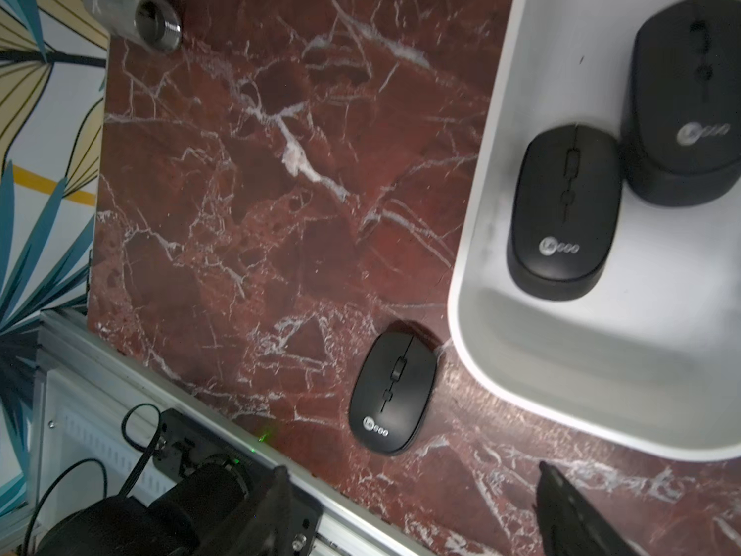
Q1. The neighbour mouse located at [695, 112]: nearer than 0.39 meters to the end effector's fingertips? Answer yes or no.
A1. Yes.

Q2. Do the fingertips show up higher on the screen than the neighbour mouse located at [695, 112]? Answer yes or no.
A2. No.

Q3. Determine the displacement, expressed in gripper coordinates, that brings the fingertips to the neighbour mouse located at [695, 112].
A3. Right: 0.139 meters, up: 0.090 meters and forward: 0.125 meters.

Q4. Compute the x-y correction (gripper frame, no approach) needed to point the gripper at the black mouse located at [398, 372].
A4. Left: 0.013 meters and down: 0.068 meters.

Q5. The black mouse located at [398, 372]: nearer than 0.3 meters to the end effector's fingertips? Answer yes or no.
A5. Yes.

